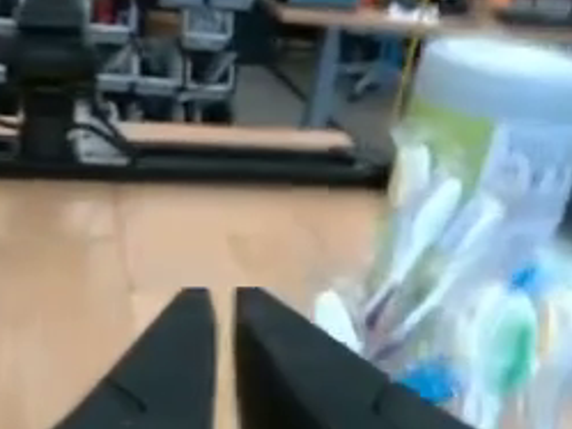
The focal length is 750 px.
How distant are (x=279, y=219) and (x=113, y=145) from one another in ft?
0.613

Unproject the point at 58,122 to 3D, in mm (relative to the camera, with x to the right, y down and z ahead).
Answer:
(-223, -90, 702)

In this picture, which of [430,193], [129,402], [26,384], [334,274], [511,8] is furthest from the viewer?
[511,8]

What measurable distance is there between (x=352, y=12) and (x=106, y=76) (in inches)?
31.39

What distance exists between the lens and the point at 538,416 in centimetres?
29.5

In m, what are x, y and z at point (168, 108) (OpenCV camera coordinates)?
(-0.386, -0.345, 2.398)

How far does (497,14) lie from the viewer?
268.8 centimetres

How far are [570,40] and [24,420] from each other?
2.452 meters

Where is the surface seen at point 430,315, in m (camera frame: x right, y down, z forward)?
(0.062, 0.045, 0.349)

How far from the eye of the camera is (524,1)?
2.988 metres

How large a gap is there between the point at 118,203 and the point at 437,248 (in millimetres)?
407

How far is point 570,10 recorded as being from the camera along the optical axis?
2.912 m

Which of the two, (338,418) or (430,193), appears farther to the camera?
(430,193)

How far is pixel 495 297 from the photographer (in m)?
0.306

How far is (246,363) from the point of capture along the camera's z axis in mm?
92

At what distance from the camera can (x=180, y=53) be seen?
2375 mm

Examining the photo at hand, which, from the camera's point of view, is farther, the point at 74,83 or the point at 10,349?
the point at 74,83

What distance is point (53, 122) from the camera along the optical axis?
2.298 ft

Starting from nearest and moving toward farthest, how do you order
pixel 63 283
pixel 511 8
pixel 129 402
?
pixel 129 402, pixel 63 283, pixel 511 8

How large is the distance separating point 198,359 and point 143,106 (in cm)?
238.5

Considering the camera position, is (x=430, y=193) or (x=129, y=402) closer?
(x=129, y=402)

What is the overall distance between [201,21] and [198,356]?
2338 millimetres

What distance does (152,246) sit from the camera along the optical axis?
2.048ft
